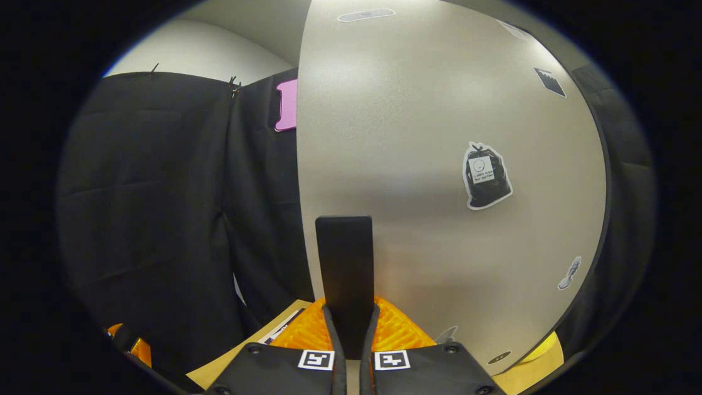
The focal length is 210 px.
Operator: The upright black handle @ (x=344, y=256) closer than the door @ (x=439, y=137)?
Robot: yep
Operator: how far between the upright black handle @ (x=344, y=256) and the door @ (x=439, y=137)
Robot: 120 mm
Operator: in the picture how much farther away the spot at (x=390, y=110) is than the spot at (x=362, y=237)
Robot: 30 mm
